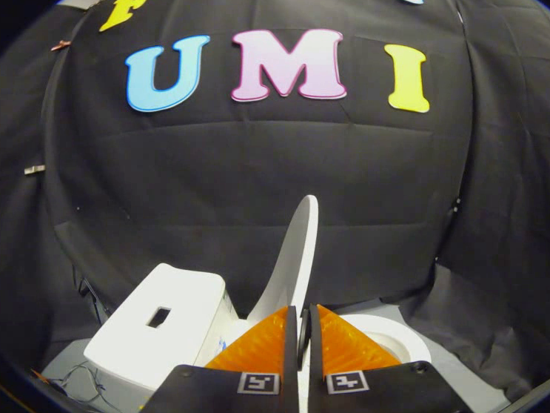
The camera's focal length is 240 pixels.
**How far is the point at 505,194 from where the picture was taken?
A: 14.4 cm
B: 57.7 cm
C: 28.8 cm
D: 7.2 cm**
B

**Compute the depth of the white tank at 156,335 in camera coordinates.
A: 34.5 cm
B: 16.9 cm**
A

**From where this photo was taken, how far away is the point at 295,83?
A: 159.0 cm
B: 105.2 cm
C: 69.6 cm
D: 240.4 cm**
C

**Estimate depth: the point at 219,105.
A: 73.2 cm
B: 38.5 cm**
A

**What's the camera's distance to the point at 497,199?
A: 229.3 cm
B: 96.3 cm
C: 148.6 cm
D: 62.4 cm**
D

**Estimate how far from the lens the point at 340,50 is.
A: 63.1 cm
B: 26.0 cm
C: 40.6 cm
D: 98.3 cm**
A

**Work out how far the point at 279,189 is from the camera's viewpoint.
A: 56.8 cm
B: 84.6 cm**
B

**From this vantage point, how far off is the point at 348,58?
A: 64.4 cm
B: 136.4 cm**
A

